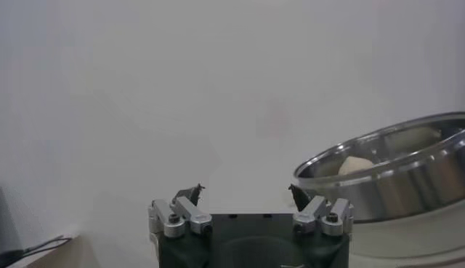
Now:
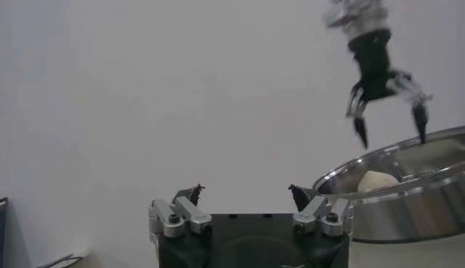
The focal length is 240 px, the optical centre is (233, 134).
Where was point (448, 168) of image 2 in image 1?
[417, 152]
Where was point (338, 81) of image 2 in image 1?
[325, 69]
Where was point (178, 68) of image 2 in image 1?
[165, 53]
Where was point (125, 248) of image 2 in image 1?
[114, 231]
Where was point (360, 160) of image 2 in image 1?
[341, 147]
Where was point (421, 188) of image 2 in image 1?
[392, 172]
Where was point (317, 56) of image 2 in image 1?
[305, 43]
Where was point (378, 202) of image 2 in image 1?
[353, 184]
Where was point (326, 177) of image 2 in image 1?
[308, 162]
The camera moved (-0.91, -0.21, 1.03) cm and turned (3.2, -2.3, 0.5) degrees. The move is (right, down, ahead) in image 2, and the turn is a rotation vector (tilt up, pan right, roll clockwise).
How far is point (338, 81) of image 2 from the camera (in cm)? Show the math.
In image 1: (325, 69)
Lens distortion: small
Corrected for the turn = (325, 69) rotated by (-3.2, 2.3, -0.5) degrees = (334, 81)
Disparity in x = 334 - 338 = -4 px, too small to triangulate
Depth by eye ~ 69.9 cm
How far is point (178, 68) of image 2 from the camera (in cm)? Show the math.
In image 1: (165, 53)
Lens distortion: small
Corrected for the turn = (165, 53) rotated by (-3.2, 2.3, -0.5) degrees = (176, 69)
Disparity in x = 176 - 178 = -2 px, too small to triangulate
Depth by eye ~ 68.7 cm
